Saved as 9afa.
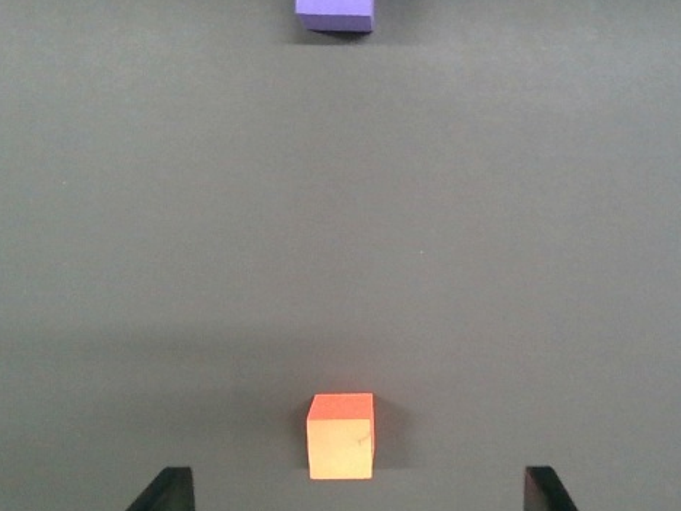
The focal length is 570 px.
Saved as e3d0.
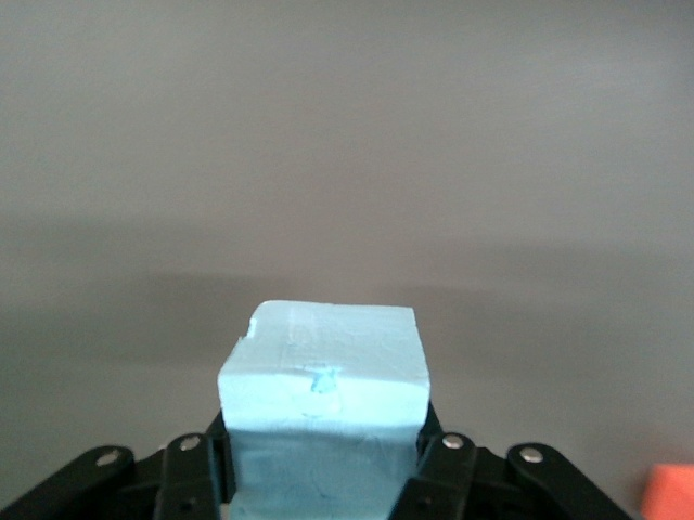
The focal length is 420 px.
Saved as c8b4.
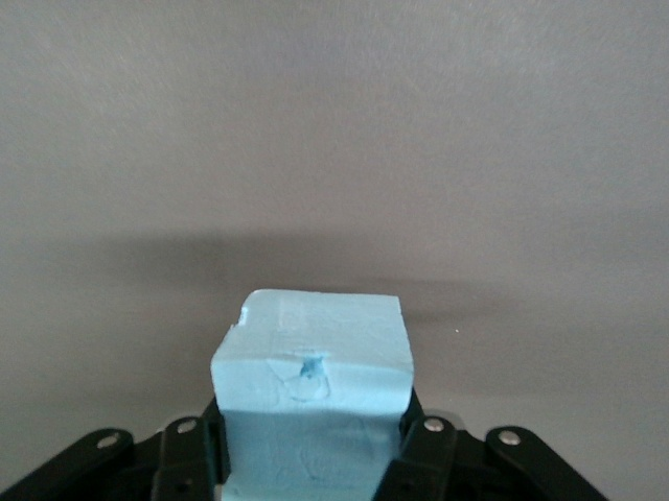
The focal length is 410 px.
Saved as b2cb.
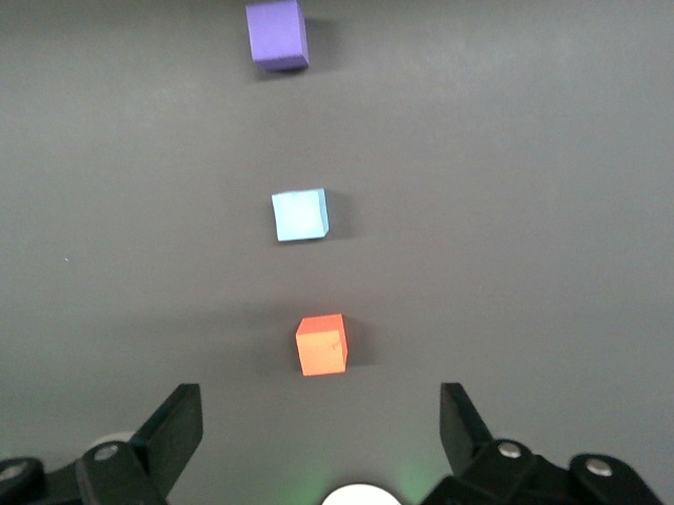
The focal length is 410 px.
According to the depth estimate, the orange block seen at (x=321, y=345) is 0.559 meters from the camera.
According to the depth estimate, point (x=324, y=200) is 0.560 meters from the camera.
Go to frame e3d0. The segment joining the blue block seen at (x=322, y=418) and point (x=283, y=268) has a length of 0.216 meters.
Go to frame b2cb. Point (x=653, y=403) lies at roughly 0.600 meters from the camera.
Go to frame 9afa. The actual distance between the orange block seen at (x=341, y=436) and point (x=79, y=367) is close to 0.286 meters.
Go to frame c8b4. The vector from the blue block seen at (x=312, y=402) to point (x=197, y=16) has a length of 0.196 meters.
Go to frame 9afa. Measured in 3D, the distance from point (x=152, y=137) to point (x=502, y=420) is 0.446 meters.
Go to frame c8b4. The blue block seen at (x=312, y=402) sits 0.120 meters from the camera.
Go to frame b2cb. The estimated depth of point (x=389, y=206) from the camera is 0.568 meters.
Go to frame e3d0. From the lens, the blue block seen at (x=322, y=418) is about 0.123 meters away.
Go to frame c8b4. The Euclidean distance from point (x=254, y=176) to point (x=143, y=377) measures 0.147 meters.
